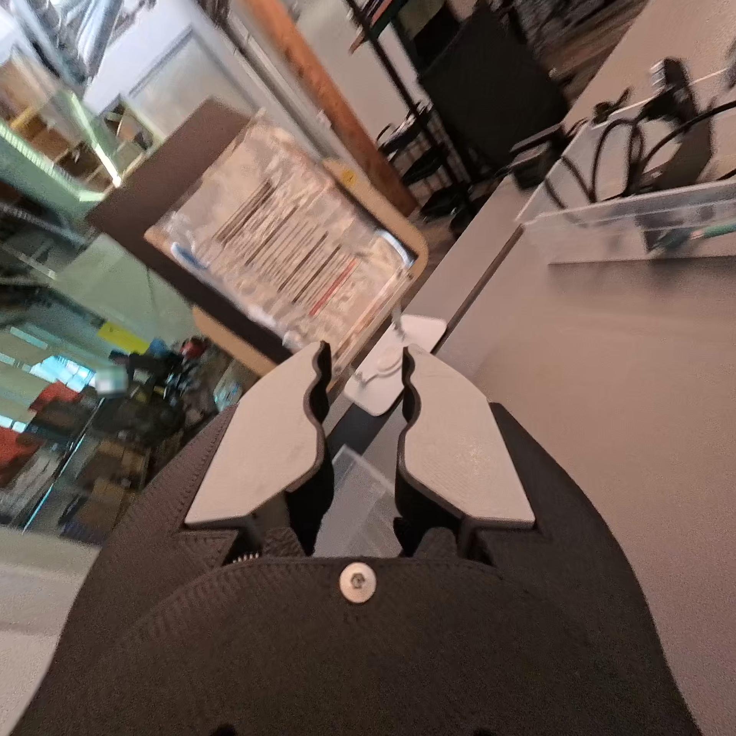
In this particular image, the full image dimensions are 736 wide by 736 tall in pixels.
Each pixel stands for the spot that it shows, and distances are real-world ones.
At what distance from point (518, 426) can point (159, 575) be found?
86 millimetres

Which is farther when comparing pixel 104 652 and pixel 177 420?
pixel 177 420

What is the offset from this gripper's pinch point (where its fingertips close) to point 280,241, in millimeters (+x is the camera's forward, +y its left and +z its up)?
(312, 128, 177)

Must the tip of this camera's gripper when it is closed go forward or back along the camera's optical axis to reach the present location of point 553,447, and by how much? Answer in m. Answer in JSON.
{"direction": "forward", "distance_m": 0.200}

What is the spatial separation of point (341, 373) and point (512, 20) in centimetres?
345.7

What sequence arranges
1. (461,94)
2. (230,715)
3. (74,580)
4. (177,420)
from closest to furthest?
(230,715) → (461,94) → (74,580) → (177,420)

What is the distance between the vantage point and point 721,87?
375 millimetres

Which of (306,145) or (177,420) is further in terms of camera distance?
(306,145)

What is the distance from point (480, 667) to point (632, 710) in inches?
0.71

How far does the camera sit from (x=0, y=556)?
7.344 feet

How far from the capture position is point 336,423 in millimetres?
633

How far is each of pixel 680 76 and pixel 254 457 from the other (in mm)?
632

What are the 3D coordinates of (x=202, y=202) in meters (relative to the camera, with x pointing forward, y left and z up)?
(0.424, 0.228, 0.227)

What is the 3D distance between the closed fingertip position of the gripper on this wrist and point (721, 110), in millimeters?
489

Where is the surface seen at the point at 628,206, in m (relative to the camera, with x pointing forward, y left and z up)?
(0.350, -0.296, 0.184)

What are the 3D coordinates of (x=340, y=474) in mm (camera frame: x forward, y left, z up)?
(505, 45, -175)

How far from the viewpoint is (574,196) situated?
1.684 ft

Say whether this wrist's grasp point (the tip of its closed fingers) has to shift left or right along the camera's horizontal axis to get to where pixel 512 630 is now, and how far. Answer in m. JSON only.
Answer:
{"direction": "right", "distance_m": 0.021}

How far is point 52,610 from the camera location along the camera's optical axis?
88.60 inches

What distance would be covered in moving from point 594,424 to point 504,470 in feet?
1.102

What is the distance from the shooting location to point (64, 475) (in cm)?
300.0

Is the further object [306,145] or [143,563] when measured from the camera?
[306,145]

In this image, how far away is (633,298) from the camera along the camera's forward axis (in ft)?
1.259

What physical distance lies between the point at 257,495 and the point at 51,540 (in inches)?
146.32

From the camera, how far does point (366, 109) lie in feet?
14.395

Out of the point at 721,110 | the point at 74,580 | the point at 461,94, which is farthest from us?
the point at 74,580

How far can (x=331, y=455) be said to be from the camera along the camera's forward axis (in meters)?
0.582
